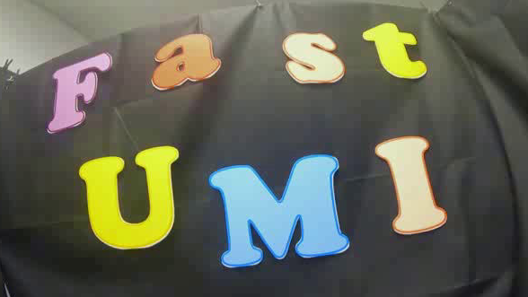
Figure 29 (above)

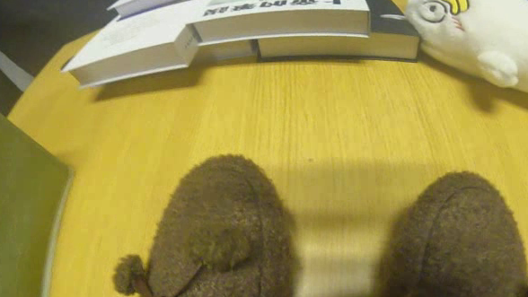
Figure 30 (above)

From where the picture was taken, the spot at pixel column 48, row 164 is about 23.4 cm away.
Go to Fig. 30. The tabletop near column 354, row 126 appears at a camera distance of 22.9 cm.
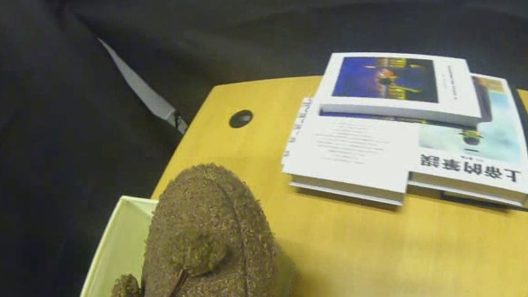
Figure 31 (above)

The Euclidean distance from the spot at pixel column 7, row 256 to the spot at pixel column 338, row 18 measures 108.2 cm.
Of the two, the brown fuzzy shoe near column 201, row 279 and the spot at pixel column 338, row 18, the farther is the spot at pixel column 338, row 18.
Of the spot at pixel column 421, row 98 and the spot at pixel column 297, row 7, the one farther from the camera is the spot at pixel column 297, row 7.
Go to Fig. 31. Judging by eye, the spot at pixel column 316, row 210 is 42.4 cm from the camera.
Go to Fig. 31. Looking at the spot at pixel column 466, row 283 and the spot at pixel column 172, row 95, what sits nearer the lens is the spot at pixel column 466, row 283.
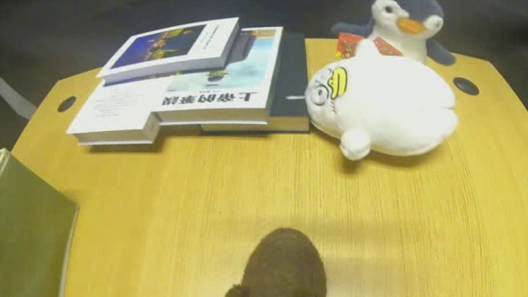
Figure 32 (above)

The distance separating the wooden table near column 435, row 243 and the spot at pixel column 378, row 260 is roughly 7.5 cm.
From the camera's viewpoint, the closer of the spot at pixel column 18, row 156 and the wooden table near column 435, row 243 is the wooden table near column 435, row 243.
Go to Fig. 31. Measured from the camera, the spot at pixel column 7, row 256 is 55.3 cm away.
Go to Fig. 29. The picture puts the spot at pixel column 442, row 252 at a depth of 69.1 cm.
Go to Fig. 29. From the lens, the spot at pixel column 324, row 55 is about 94.3 cm away.
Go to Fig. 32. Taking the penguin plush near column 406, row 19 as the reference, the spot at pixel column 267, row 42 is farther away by 17.0 cm.
